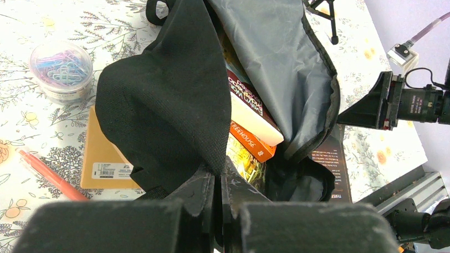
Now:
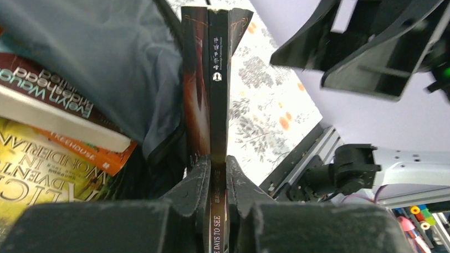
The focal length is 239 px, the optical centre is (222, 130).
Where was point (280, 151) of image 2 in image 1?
[371, 184]
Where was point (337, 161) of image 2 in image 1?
[436, 214]
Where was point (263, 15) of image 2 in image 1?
[385, 41]
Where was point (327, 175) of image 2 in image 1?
[419, 224]
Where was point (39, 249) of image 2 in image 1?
on the gripper
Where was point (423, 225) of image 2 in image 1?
out of view
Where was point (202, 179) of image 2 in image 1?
on the gripper
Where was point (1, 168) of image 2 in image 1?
hidden
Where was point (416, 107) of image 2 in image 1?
out of view
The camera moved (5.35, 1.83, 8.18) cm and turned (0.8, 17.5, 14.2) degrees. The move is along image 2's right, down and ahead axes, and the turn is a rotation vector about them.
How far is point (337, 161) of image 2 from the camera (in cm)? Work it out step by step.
In image 1: (436, 214)
Lens distortion: small
Without the rotation = (436, 214) rotated by (-0.8, -17.5, -14.2) degrees = (342, 164)
Shift in x = 342 - 337 = 5 px, too small to triangulate
Depth ≈ 47.6 cm
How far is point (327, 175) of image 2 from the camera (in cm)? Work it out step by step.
In image 1: (419, 224)
Lens distortion: small
Without the rotation = (419, 224) rotated by (-0.8, -17.5, -14.2) degrees = (333, 176)
Shift in x = 333 - 327 = 6 px, too small to triangulate
Depth ≈ 50.1 cm
